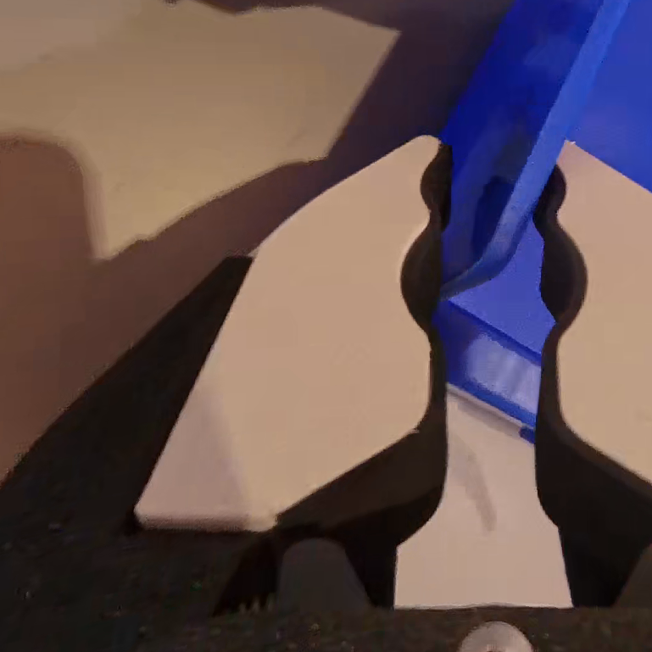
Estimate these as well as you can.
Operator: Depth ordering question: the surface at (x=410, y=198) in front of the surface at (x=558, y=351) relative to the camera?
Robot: No
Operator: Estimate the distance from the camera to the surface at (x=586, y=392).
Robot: Approximately 0.073 m.
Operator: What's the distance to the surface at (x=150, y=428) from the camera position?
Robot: That's 0.081 m.
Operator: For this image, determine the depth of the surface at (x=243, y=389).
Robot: Estimated at 0.082 m.
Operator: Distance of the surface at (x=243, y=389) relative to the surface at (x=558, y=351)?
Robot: Approximately 0.036 m.
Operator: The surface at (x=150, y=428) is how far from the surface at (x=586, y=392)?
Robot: Best guess: 0.046 m.
